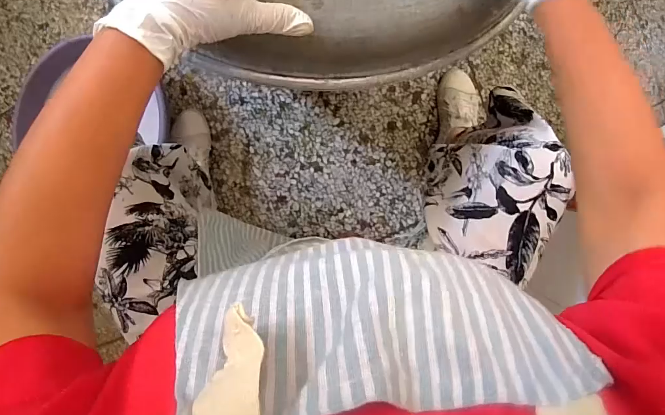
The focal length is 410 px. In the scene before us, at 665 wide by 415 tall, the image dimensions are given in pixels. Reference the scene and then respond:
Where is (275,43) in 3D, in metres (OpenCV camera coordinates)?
(-0.048, -0.134, 0.311)

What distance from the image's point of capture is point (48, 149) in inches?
7.10

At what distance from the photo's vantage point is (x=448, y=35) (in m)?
0.322

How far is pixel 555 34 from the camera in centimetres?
25.1

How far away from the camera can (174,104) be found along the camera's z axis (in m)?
0.785

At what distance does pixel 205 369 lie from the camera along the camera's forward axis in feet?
0.582

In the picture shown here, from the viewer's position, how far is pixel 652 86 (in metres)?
0.966

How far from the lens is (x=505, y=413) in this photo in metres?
0.140

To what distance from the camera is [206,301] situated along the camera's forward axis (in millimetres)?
222

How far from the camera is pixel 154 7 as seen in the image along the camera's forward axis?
0.664 feet
